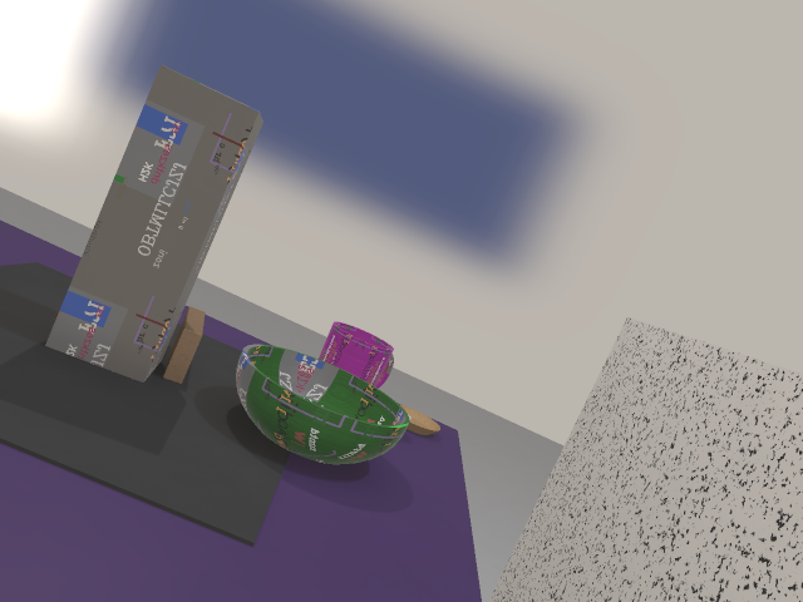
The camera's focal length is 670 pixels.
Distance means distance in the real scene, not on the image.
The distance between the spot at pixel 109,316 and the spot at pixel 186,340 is 7.1 cm.
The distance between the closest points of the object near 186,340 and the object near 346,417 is 4.0 cm.
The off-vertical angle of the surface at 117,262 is 0°.
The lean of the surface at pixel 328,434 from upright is 16°.
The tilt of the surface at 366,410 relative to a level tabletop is 68°.
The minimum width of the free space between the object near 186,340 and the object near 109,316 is 0.6 cm.
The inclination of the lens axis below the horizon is 5°.
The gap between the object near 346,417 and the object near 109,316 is 6.6 cm.
